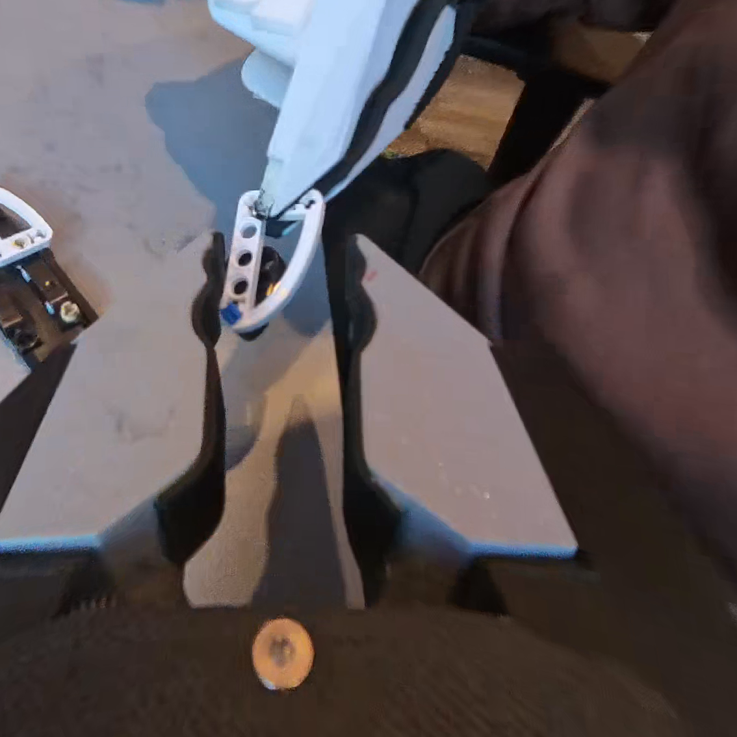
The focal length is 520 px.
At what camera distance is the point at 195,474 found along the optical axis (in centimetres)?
7.1

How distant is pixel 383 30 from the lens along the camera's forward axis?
122 millimetres

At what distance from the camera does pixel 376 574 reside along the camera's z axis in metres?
0.192

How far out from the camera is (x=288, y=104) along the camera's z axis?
121 mm

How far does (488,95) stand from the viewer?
163.1 cm

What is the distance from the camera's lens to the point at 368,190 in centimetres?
38.4

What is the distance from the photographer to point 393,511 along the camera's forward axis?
73 mm

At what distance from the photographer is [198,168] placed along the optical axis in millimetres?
222

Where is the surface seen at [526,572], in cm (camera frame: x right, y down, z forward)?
(1.7, 2.2, 6.9)

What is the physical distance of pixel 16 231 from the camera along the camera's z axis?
16.9cm

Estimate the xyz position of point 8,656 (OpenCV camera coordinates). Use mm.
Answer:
(-35, 27, 49)

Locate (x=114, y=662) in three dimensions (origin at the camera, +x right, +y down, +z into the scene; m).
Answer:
(-0.025, 0.027, 0.051)

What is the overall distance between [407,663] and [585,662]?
0.063ft
